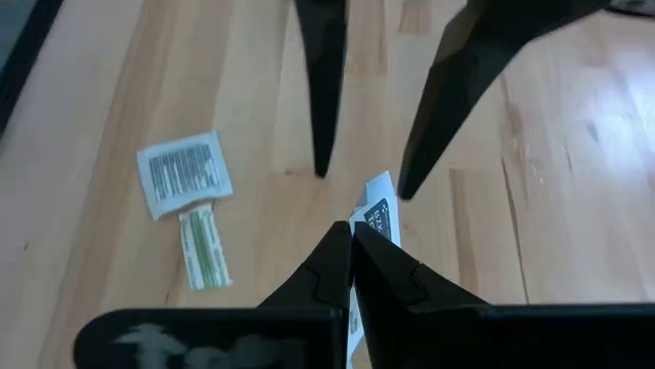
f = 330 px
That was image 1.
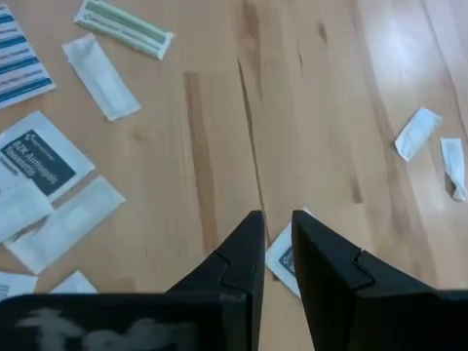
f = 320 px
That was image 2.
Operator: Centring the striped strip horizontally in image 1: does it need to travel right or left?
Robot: right
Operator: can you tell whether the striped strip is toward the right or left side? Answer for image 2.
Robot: left
